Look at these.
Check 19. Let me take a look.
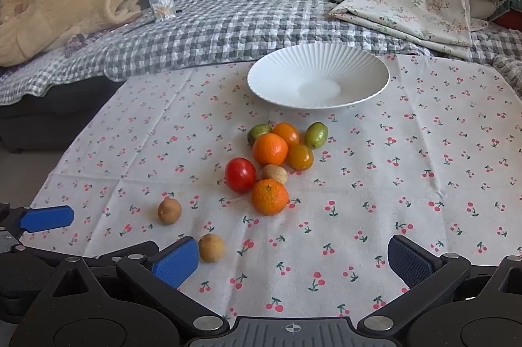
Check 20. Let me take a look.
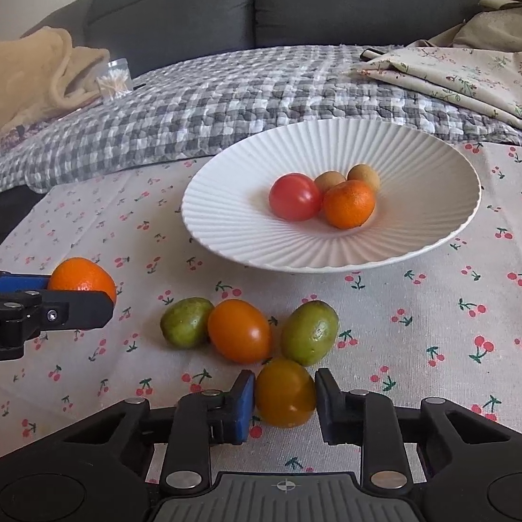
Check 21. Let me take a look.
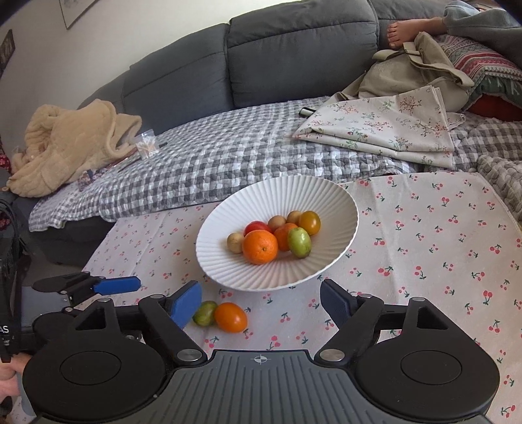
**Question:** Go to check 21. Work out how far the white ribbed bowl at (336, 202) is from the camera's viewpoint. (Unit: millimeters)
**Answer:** I'd estimate 316 mm.

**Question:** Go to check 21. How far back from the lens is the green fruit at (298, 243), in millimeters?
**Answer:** The depth is 271 mm.

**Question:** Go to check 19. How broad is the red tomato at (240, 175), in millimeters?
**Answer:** 35 mm or so.

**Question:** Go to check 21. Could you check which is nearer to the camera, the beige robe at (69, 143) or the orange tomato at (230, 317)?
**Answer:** Going with the orange tomato.

